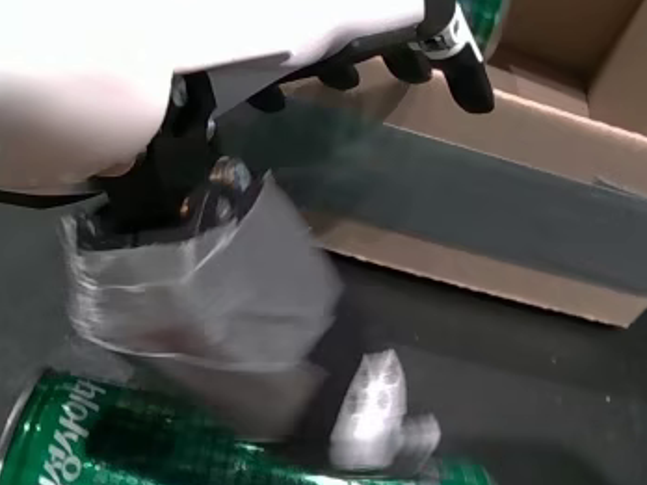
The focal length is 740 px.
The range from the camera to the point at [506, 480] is 26.6cm.
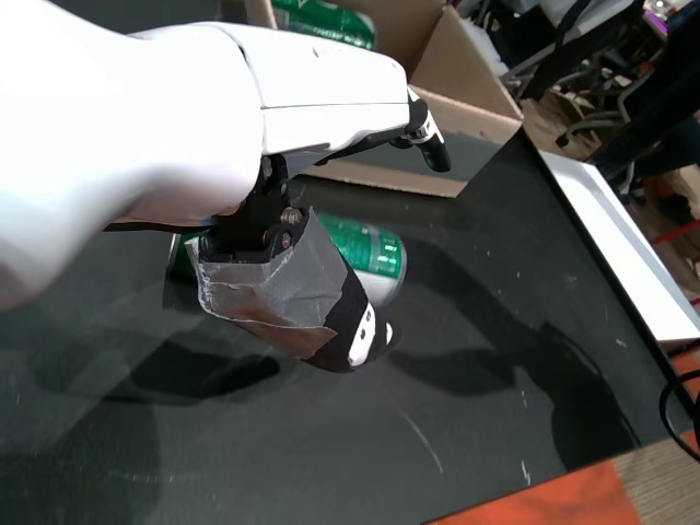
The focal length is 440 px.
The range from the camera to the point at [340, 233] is 26.2cm.
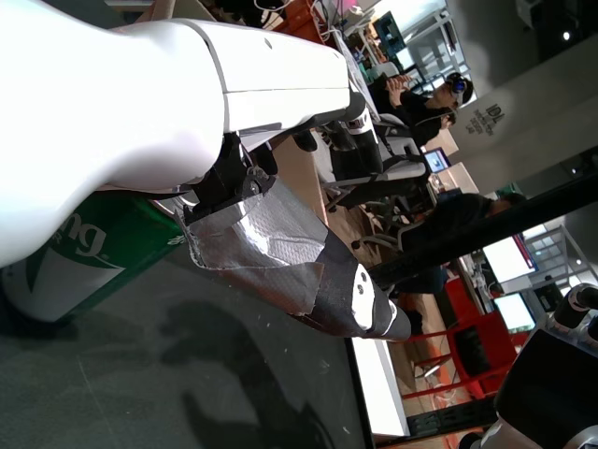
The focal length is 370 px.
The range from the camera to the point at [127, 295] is 26.0cm.
